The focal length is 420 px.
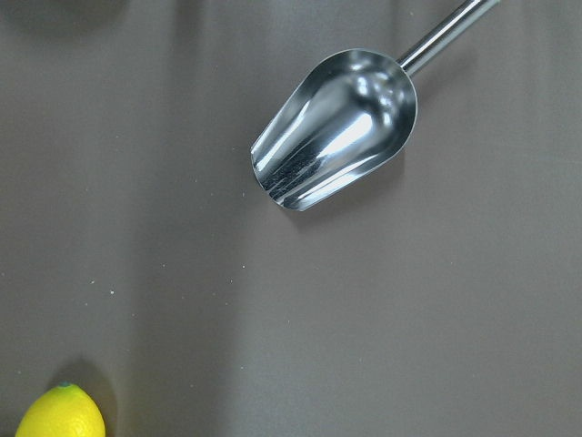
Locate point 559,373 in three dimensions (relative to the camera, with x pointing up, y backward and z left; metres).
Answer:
(-0.133, -0.356, -0.228)

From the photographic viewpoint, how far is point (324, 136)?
1.140 feet

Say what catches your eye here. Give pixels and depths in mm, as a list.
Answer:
- steel scoop [336, 127]: 346 mm

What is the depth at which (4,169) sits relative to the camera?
377 millimetres

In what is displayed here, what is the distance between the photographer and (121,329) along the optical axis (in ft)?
1.200

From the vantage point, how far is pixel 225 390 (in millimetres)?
361

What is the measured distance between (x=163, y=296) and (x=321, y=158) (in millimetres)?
181

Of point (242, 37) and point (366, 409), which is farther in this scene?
point (242, 37)

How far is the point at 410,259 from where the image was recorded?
0.364 m

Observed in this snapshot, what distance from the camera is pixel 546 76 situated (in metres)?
0.372

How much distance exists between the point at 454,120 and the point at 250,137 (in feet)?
0.593

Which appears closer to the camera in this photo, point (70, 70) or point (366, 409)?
point (366, 409)

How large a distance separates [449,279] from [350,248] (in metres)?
0.089

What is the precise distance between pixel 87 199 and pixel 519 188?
1.247 feet

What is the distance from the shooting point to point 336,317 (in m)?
0.362

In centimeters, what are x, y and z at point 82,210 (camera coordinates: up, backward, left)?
(0.6, -37.3, 18.6)

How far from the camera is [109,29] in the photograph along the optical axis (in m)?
0.384
